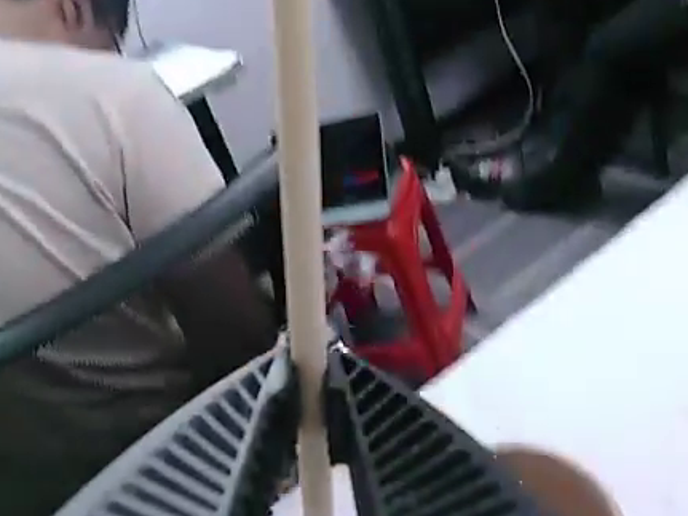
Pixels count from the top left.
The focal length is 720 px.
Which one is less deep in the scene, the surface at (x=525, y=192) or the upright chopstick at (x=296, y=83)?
the upright chopstick at (x=296, y=83)
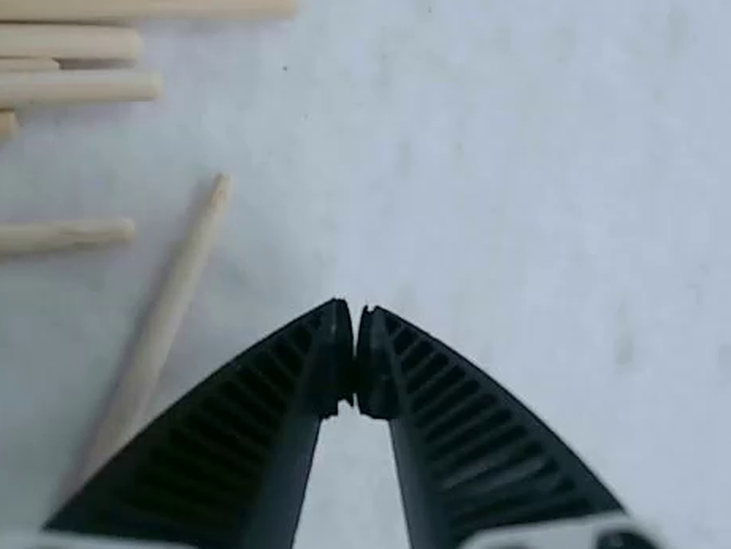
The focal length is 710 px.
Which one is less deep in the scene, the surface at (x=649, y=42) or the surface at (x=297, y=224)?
the surface at (x=297, y=224)
